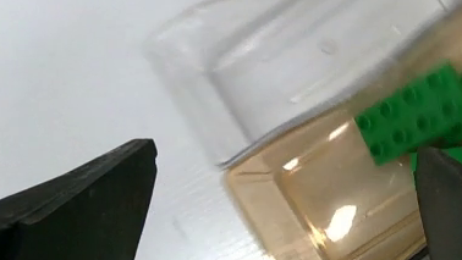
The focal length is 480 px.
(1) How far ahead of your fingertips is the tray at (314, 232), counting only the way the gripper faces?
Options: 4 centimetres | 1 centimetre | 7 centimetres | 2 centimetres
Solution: 4 centimetres
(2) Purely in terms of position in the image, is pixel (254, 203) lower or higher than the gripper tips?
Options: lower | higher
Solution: lower
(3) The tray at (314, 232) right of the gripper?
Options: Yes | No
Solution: Yes
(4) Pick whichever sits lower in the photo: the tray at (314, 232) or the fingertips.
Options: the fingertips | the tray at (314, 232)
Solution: the tray at (314, 232)
